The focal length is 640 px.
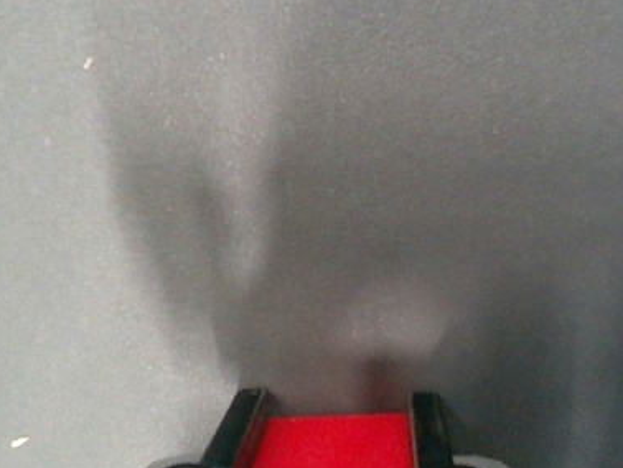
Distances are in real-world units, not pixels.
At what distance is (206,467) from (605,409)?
93 mm

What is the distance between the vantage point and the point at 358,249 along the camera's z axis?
13.9 centimetres

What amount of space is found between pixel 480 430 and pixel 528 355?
23 millimetres

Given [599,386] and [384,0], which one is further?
[599,386]

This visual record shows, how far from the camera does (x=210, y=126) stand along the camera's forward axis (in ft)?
0.435

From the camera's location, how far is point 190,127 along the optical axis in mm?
133

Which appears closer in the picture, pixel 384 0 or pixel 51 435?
pixel 384 0

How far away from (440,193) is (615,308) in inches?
1.91

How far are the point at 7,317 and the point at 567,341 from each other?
5.09 inches

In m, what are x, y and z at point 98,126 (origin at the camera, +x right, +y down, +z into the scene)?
(-0.044, -0.022, 0.135)

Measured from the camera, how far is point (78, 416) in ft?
0.532

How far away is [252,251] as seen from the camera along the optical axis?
0.465 feet

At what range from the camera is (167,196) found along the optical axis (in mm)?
139

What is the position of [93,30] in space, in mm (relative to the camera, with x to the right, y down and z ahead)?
(-43, -40, 128)

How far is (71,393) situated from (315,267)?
0.226 feet

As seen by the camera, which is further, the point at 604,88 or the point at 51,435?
the point at 51,435

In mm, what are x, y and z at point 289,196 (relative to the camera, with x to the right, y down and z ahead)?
(-4, -8, 136)

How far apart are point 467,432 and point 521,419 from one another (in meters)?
0.013

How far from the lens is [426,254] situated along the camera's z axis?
138 mm

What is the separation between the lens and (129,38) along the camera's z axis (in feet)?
0.420

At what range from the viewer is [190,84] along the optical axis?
0.130 m
